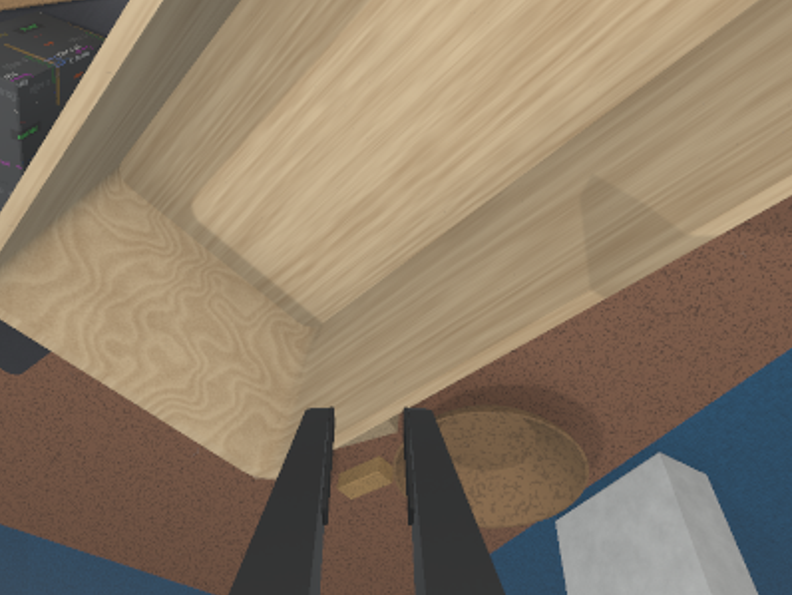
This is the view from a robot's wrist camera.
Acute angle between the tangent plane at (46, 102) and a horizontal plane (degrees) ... 90 degrees
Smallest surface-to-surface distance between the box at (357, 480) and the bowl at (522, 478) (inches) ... 1 in
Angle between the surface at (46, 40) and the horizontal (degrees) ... 90 degrees
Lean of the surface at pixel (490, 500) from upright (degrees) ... 45 degrees
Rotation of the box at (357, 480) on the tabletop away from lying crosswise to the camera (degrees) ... 39 degrees
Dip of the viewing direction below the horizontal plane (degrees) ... 53 degrees
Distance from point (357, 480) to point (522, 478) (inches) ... 6 in
